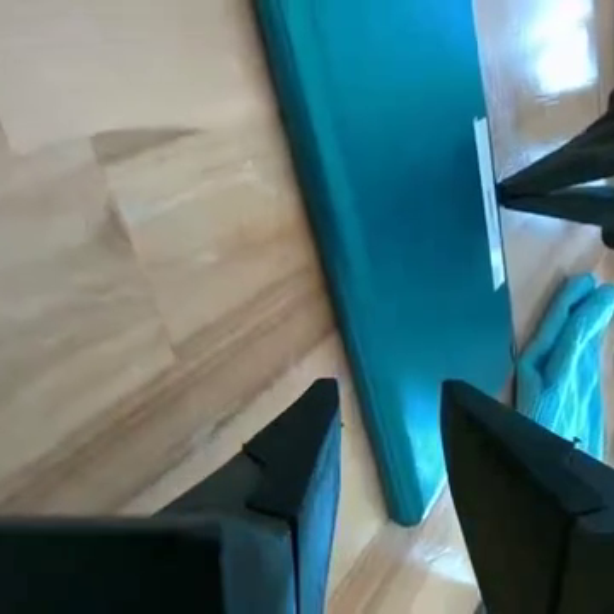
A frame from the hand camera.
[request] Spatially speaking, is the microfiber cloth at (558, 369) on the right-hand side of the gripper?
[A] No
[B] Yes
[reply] [B] Yes
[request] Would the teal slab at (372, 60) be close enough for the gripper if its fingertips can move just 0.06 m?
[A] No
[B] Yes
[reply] [A] No
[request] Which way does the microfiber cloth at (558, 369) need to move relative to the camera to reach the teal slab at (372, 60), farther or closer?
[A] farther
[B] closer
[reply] [B] closer
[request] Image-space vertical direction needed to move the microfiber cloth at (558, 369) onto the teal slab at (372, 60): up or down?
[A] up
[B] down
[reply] [A] up
